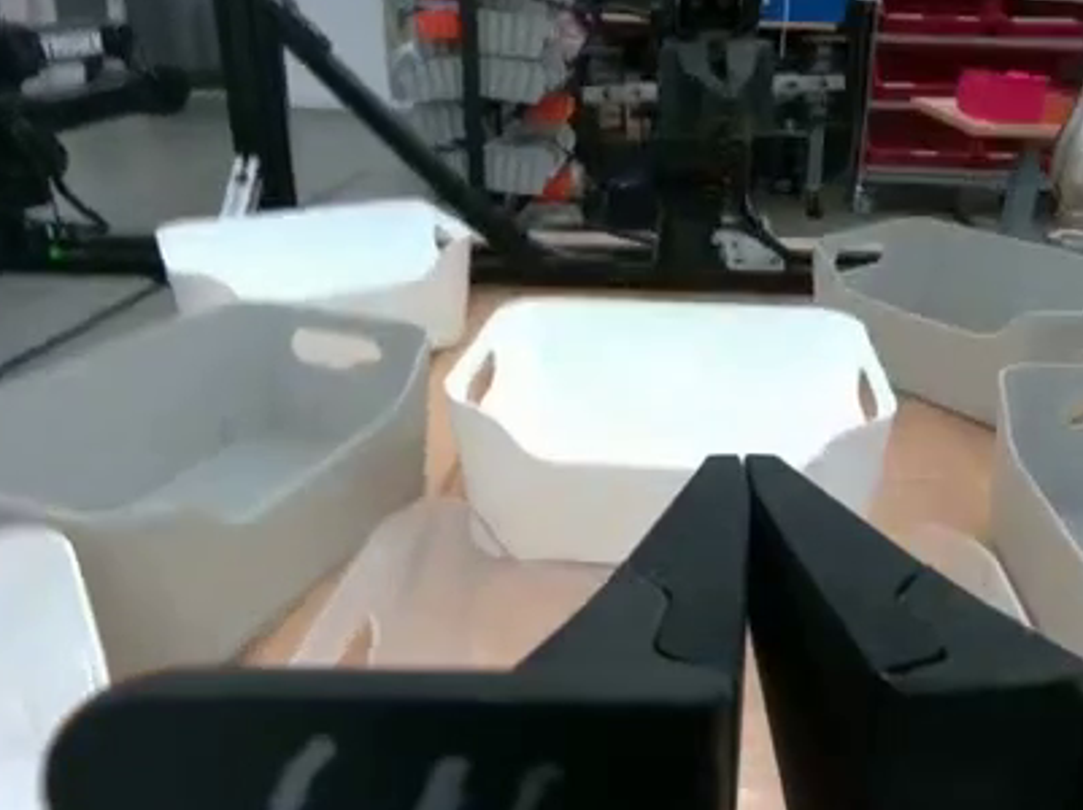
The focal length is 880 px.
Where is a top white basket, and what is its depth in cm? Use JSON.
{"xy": [360, 257], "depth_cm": 69.0}
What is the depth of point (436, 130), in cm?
281.0
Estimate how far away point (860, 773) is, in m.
0.062
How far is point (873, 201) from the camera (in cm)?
461.9
